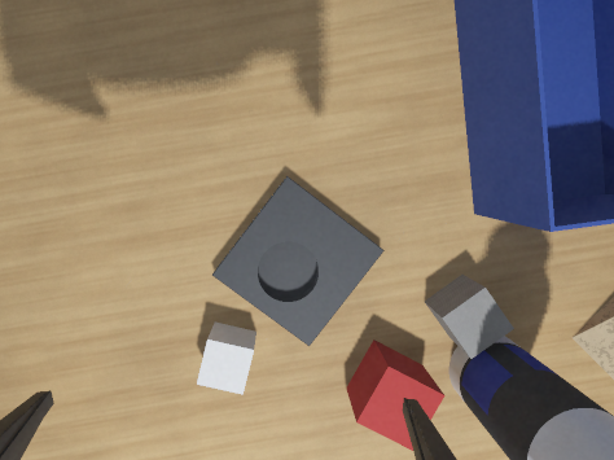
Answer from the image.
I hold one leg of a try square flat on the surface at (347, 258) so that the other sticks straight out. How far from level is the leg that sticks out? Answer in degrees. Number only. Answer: 90
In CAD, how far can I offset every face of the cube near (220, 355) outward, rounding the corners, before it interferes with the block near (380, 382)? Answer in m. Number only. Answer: 0.059
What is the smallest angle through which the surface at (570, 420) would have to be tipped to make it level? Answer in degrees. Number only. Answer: 90
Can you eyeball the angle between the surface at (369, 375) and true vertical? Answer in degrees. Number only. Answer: 0
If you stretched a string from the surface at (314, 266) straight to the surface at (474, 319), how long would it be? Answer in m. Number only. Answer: 0.089
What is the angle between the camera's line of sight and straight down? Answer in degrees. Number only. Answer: 9
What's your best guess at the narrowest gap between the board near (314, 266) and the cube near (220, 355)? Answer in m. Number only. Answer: 0.014
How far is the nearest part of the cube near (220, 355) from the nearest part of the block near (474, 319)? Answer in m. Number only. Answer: 0.099
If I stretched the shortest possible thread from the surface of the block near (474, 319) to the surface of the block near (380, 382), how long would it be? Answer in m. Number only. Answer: 0.023
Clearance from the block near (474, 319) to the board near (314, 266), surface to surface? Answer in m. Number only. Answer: 0.040
